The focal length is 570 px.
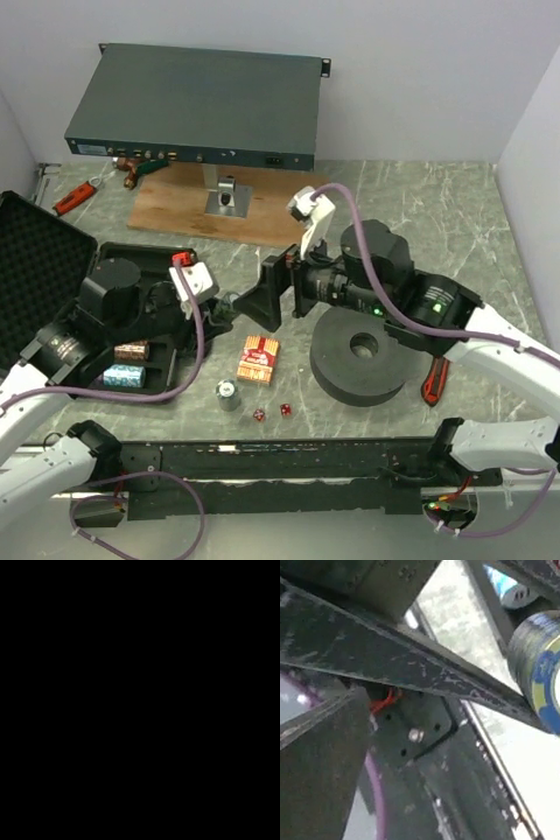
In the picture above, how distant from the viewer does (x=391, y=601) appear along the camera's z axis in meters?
0.222

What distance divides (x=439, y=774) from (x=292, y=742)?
42.0cm

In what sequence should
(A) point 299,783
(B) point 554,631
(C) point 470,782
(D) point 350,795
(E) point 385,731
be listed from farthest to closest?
(E) point 385,731 > (C) point 470,782 > (B) point 554,631 > (D) point 350,795 > (A) point 299,783

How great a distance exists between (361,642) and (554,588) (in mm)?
68

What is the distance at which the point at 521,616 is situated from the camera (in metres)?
0.476

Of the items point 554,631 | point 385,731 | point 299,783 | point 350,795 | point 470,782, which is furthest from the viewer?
point 385,731

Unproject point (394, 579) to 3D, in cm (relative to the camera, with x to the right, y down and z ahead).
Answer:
(-0.9, -4.4, 21.4)

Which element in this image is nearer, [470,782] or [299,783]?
[299,783]

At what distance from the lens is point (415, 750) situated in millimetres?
544

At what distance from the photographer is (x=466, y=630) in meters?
0.550

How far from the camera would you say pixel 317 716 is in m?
0.130

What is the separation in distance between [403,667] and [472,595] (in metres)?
0.382

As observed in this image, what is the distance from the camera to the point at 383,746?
56.6cm

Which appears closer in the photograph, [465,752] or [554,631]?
[554,631]

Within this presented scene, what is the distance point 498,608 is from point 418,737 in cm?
14.5

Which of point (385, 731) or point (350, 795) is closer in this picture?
point (350, 795)

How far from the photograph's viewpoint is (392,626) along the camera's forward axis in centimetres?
18.3

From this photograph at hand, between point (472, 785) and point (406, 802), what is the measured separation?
0.066 metres

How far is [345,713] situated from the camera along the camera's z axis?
0.140 m

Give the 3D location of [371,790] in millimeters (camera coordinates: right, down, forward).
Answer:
(-41, 82, 565)

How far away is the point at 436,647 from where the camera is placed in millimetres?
195

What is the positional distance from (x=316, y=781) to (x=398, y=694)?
0.441 metres

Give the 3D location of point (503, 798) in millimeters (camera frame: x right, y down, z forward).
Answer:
(71, 82, 490)
